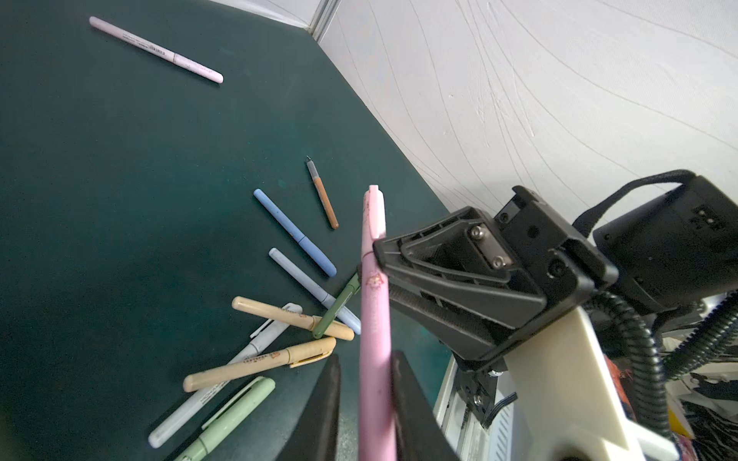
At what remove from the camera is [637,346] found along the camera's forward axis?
0.117 m

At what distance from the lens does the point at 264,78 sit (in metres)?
0.458

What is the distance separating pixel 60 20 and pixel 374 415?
47.3cm

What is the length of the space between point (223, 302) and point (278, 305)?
5.2cm

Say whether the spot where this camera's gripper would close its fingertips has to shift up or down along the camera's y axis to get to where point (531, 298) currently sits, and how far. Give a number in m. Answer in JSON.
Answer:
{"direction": "up", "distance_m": 0.018}

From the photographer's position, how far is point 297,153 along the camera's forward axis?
16.16 inches

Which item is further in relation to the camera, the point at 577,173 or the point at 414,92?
the point at 414,92

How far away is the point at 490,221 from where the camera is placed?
6.30 inches

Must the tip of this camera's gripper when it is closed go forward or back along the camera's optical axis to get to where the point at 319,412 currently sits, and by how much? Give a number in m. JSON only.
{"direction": "back", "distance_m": 0.024}

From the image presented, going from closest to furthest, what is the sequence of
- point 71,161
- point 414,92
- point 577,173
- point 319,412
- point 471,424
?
point 319,412 < point 71,161 < point 471,424 < point 577,173 < point 414,92

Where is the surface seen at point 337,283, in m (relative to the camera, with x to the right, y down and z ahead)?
(-0.034, 0.074, 0.332)

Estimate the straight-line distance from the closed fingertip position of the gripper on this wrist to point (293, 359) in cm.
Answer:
17.1

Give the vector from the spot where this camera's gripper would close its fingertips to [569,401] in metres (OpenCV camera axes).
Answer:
(0.090, 0.022, 0.018)

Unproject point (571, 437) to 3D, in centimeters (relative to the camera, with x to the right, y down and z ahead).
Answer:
(7.8, 7.5, 9.6)

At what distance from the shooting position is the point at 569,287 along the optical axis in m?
0.114

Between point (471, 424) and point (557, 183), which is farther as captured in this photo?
point (557, 183)

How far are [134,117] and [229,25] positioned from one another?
304 mm

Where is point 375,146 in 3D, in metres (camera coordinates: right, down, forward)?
(0.027, -0.158, 0.581)

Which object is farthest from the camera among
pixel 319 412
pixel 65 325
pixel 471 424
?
pixel 471 424

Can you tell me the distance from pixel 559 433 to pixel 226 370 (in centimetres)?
20.9

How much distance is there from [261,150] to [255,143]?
11mm

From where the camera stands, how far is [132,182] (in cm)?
24.6

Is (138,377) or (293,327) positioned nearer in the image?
(138,377)

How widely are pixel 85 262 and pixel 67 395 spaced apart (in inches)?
3.38

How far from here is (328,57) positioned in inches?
26.71

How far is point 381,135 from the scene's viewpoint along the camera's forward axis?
24.75 inches

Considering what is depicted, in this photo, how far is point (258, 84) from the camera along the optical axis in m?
0.439
